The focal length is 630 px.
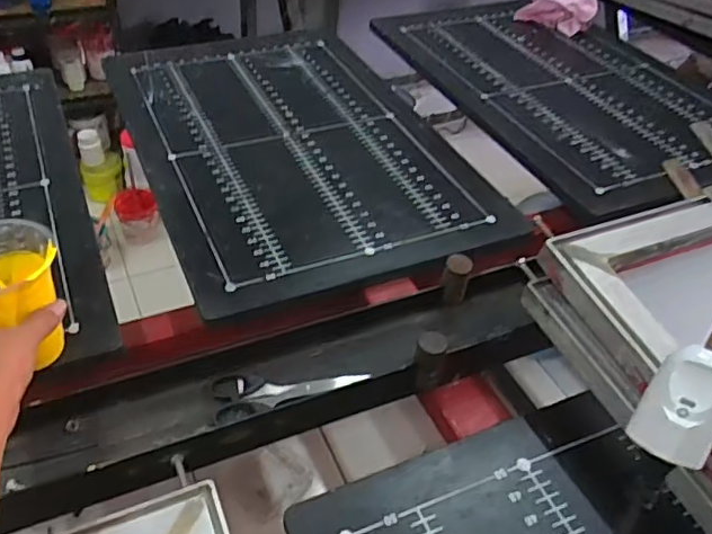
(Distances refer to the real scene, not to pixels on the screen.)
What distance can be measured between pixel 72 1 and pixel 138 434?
5.768 feet

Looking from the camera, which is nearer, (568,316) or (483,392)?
(568,316)

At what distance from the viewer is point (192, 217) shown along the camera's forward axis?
2.362 feet

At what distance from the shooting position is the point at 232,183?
77.8 centimetres

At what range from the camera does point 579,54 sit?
45.19 inches

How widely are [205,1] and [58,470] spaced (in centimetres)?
234.9

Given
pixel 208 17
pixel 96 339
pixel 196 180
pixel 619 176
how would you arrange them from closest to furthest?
pixel 96 339, pixel 196 180, pixel 619 176, pixel 208 17

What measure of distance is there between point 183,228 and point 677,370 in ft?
1.679

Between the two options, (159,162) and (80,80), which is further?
(80,80)

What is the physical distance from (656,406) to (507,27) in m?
1.006

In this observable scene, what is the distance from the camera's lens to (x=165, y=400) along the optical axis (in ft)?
1.746

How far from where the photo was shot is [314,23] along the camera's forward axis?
2752 millimetres

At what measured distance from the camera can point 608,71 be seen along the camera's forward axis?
1101 mm

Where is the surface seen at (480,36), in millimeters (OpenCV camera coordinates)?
(225, -420, 1175)

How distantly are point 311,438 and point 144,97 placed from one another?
0.900 metres

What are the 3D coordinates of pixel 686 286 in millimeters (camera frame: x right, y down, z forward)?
(334, 20, 674)

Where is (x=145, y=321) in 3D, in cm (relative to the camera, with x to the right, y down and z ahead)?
(-22.7, 5.9, 66.8)

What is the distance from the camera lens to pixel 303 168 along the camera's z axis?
814mm

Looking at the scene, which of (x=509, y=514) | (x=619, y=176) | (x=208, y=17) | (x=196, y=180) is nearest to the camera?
(x=509, y=514)

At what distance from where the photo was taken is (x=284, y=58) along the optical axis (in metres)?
1.054

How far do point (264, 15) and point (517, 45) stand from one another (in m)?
1.398

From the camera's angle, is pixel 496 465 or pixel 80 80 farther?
pixel 80 80

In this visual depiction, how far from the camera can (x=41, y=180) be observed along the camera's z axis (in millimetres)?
754
